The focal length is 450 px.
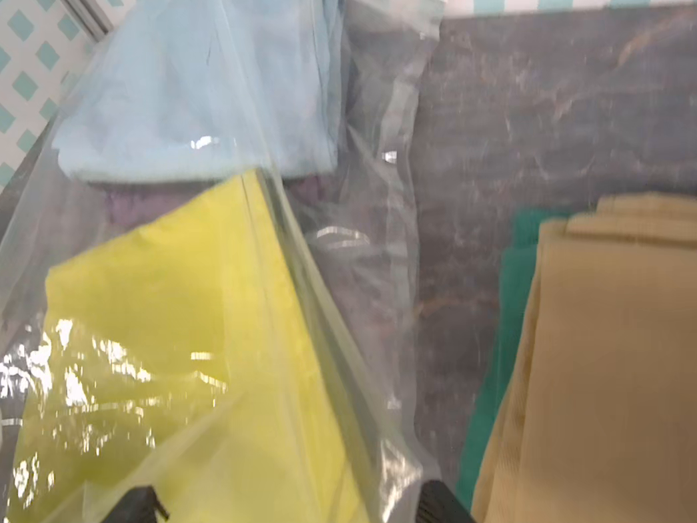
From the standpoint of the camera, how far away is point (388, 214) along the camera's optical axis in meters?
0.39

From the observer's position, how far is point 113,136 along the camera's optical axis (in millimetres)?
367

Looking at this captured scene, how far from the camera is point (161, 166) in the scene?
0.36 metres

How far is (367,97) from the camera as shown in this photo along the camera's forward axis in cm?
41.6

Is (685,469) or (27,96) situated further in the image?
(27,96)

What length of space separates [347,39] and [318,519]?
0.37 m

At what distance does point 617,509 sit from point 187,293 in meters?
0.29

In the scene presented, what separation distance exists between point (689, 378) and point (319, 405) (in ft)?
0.60

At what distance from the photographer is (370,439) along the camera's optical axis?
1.017 ft

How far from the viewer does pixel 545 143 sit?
0.39 metres

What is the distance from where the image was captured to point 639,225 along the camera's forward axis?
0.26m

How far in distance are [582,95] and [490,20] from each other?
12.6cm

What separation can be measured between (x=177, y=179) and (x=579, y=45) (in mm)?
366

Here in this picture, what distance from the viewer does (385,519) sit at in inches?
11.23

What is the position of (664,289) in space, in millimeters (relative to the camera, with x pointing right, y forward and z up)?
(149, 240, -13)

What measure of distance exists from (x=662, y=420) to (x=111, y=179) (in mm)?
400

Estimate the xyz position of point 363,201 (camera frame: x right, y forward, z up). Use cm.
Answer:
(1.0, 39.9, 4.9)

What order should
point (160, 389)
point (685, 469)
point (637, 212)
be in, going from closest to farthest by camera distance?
point (685, 469) < point (637, 212) < point (160, 389)

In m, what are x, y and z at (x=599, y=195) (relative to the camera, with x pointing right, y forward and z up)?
(0.177, 0.354, 0.044)

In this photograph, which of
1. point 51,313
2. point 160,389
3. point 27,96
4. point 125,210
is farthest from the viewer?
point 27,96

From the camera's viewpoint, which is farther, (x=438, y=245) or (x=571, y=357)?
(x=438, y=245)

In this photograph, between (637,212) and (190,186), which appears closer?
(637,212)

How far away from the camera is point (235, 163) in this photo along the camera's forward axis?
36.5 centimetres
